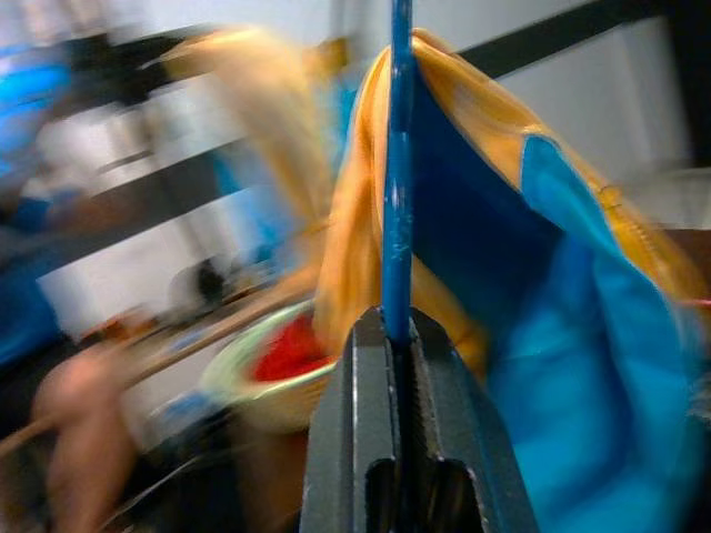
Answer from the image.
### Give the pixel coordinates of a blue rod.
(398, 177)

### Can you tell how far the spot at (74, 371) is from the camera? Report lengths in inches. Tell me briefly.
Its depth is about 35.6 inches.

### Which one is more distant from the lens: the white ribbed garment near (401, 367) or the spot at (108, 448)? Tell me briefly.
The camera can't see the white ribbed garment from here.

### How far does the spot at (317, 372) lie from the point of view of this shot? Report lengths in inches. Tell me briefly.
The depth is 19.1 inches.

